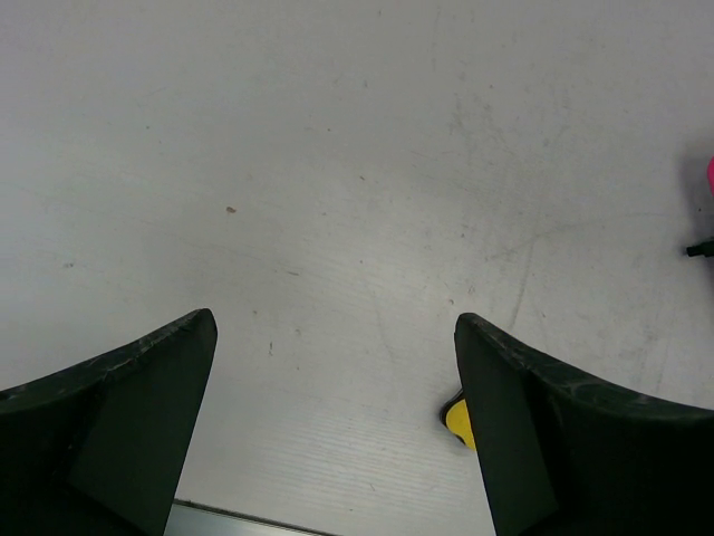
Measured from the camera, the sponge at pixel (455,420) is 32.1 cm away.
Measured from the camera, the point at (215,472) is 30.7 cm away.
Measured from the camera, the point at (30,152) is 31.2 cm away.
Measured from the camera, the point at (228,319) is 32.1 cm away.
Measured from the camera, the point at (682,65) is 41.5 cm away.
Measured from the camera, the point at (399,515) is 32.4 cm away.
